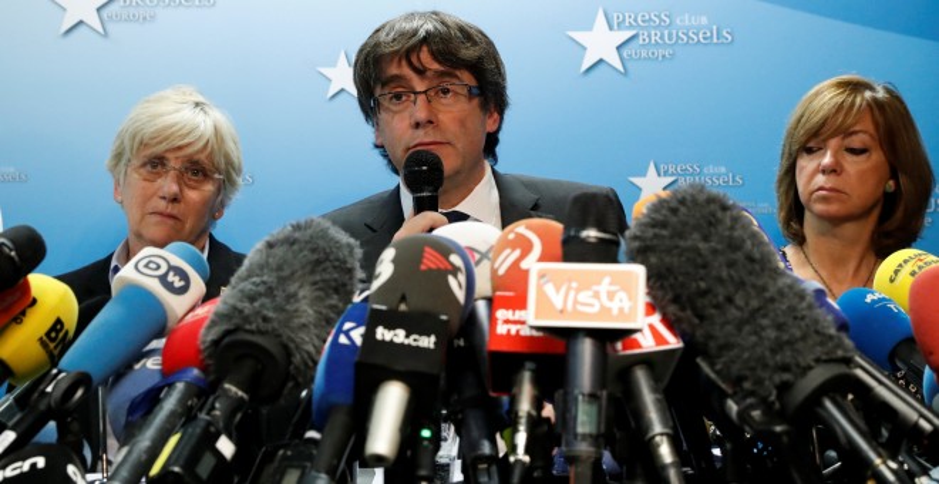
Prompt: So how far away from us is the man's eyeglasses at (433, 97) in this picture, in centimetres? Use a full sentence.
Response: The man's eyeglasses at (433, 97) sits 185 cm from the camera.

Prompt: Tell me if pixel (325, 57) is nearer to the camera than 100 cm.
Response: No

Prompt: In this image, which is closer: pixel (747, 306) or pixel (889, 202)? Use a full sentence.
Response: Checking pixel (747, 306) against pixel (889, 202), the one with less depth is pixel (747, 306).

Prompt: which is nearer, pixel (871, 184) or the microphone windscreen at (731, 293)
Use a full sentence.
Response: Pixel (871, 184) and the microphone windscreen at (731, 293) differ in depth, and the closer of them is the microphone windscreen at (731, 293).

